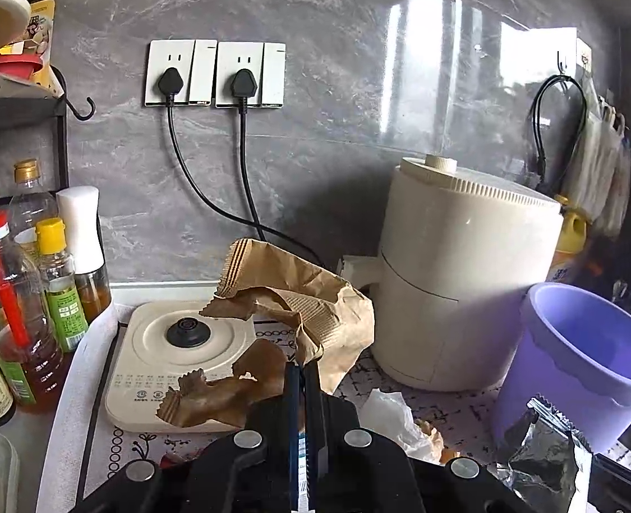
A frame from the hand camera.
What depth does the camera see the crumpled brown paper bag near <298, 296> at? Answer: Around 5.3 inches.
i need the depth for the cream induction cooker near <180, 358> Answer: About 14.3 inches from the camera.
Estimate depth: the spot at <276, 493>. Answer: It's roughly 2.4 inches from the lens.
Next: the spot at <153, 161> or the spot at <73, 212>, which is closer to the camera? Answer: The spot at <73, 212> sits closer.
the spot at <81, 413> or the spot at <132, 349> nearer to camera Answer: Pretty sure it's the spot at <81, 413>.
